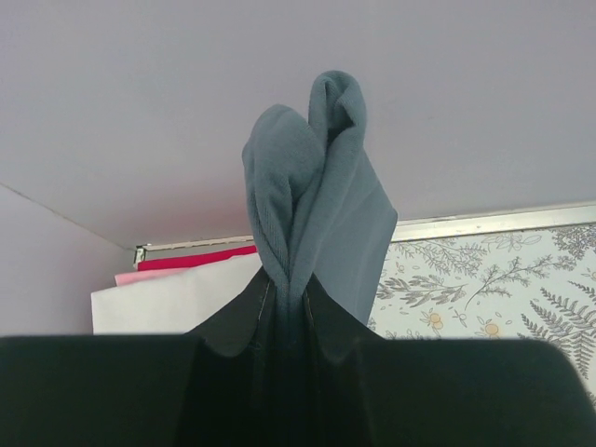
**Pixel (142, 246): how much farther than pixel (324, 295), in cm? Tell me briefly.**
From the viewpoint, pixel (142, 246) is farther than pixel (324, 295) by approximately 43.4 centimetres.

**What distance separates pixel (502, 159) from the camera, in cm? Tell me briefly.**
From the lens, pixel (502, 159) is about 34.4 centimetres away.

**What's the depth of pixel (18, 87) in this frame, in cm? Tell me briefly.**
Pixel (18, 87) has a depth from the camera of 25.8 centimetres.

**Given pixel (105, 85) and pixel (561, 192), return the one farther from the camera. Tell me briefly.**
Depth comparison of pixel (105, 85) and pixel (561, 192): the farther is pixel (561, 192).

**Distance of pixel (211, 287) from the lens, in cm? Tell me briefly.**
From the lens, pixel (211, 287) is about 40.6 centimetres away.

**Find the distance between pixel (211, 287) and pixel (142, 246). Answer in cm. Tell me briefly.**
The vector from pixel (211, 287) to pixel (142, 246) has a length of 19.0 centimetres.

